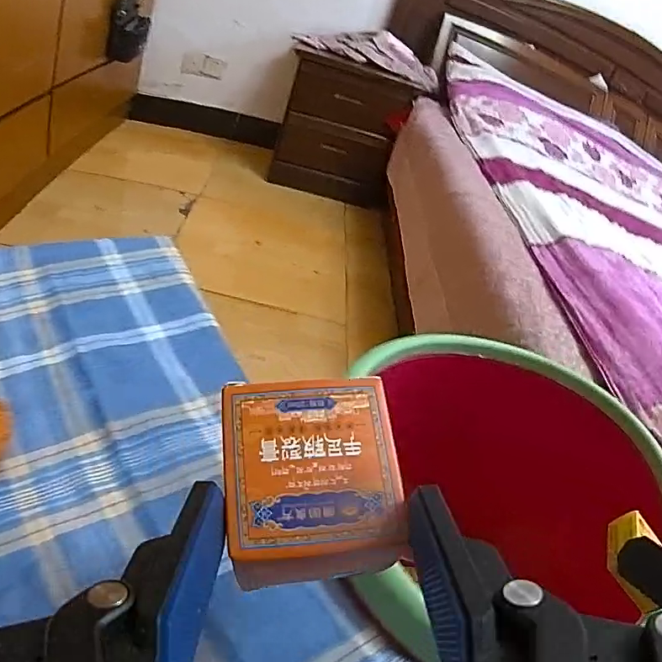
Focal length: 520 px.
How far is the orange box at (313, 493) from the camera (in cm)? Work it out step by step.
Actual size ≈ 5.1 cm
Edges: (306, 381), (319, 577)
Size in the image = √((319 - 306)² + (577 - 381)²) = 196 px
Depth = focal length × actual size / size in the image = 520 × 5.1 / 196 = 13.5 cm
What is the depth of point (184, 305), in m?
0.34
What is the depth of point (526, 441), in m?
0.39
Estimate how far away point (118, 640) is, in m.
0.07
